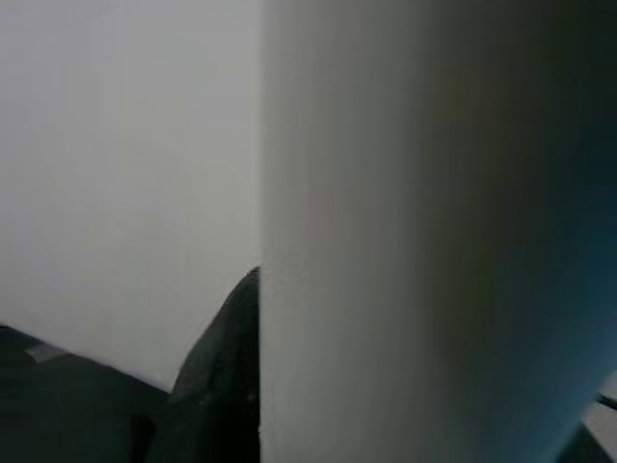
**Question:** How much distance separates the camera from pixel (242, 373)?
**Answer:** Looks like 6.6 centimeters.

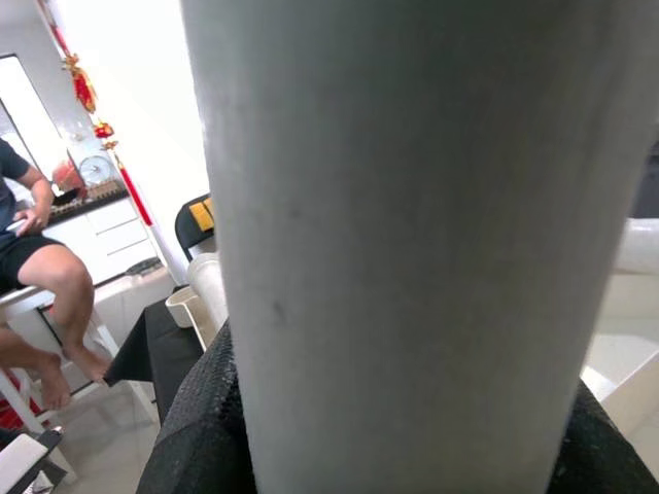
**Question:** How much distance separates the camera from pixel (206, 376)?
**Answer:** Looks like 6.8 centimeters.

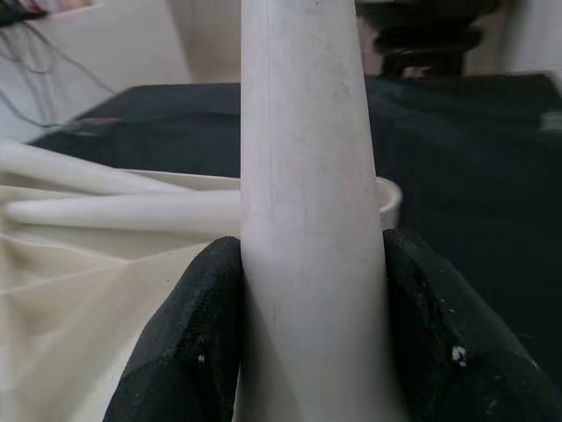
**Question:** How much distance separates the camera from the white table leg near (307, 175)?
**Answer:** Looks like 7.9 centimeters.

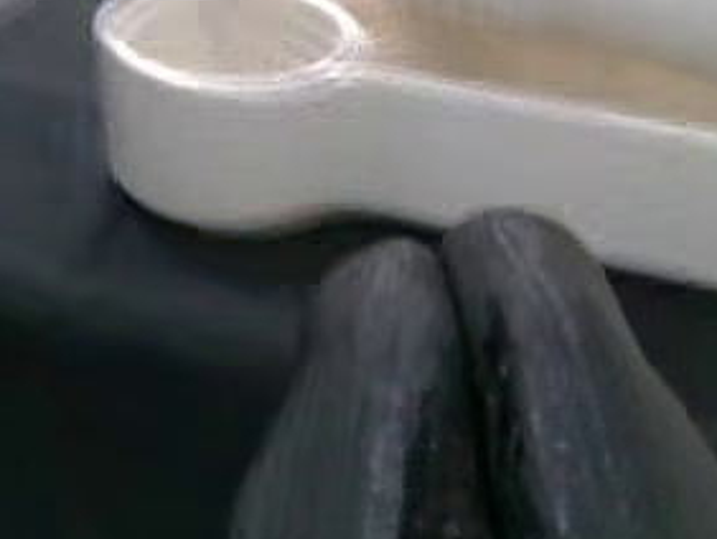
**Question:** How much distance separates the camera from the socket near (232, 36)?
**Answer:** Looks like 19.4 centimeters.

